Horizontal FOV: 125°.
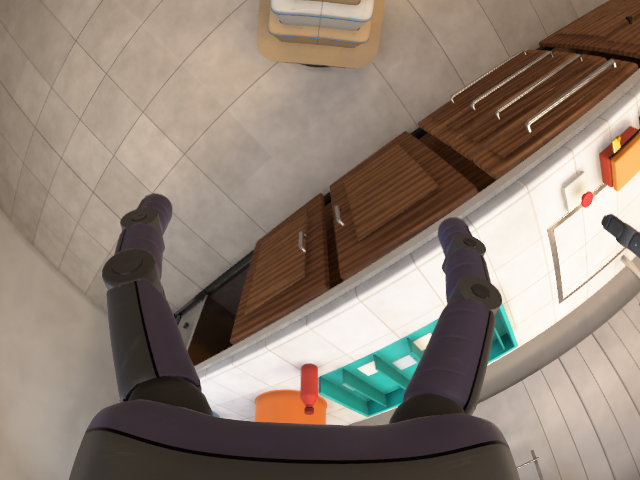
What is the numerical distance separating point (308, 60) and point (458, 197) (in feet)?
2.673

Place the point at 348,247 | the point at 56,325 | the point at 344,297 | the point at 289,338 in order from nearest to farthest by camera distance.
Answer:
the point at 344,297
the point at 289,338
the point at 348,247
the point at 56,325

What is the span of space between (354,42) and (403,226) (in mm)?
616

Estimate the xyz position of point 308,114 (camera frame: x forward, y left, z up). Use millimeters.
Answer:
(1359, 57, 619)

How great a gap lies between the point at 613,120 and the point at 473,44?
93.3 cm

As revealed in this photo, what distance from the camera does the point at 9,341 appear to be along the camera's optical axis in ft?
3.952

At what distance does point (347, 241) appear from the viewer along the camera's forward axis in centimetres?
96.4

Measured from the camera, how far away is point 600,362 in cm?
99.9

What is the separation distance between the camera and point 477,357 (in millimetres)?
65

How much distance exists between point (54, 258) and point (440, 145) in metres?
2.972

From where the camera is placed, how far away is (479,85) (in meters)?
1.068

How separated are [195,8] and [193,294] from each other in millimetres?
1839

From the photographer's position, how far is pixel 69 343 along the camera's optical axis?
5.512ft

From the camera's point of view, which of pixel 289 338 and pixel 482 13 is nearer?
pixel 289 338

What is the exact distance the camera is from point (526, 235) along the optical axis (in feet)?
2.236

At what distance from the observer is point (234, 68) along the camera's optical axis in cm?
121.5

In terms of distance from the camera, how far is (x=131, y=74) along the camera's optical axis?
1167 mm

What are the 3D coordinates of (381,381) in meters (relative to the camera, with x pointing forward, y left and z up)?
(1.037, -0.239, -0.551)

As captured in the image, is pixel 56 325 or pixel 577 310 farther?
pixel 56 325

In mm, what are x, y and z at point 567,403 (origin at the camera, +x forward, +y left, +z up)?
(1015, -1346, -889)

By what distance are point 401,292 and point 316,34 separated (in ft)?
2.702

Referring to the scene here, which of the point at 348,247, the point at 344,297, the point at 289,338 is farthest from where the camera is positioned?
the point at 348,247

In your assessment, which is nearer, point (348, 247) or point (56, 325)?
point (348, 247)
